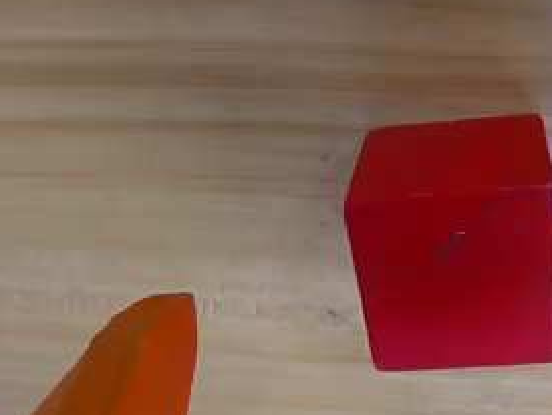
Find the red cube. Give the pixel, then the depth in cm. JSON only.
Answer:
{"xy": [458, 242], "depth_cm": 14.7}

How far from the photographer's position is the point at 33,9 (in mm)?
192

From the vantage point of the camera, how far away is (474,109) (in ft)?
0.583

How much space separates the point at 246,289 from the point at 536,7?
10.1 centimetres

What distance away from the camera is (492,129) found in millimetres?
169

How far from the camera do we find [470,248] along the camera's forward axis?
0.482 feet

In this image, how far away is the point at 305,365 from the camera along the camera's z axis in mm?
219

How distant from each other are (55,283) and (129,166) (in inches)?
1.74

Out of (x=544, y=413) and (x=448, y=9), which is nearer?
(x=448, y=9)

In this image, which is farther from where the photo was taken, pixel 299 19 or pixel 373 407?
pixel 373 407

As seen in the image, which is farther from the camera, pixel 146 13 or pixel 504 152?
pixel 146 13

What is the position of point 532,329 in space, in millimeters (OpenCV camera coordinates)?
(51, 24, 151)

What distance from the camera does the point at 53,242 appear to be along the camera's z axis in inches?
8.61

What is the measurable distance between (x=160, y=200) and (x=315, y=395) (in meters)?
0.070

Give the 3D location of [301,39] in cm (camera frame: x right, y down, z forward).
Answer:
(0.6, -3.7, 18.0)

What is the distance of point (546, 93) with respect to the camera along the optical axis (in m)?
0.172

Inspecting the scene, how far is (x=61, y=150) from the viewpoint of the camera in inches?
8.11

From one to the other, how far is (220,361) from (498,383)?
0.078 metres
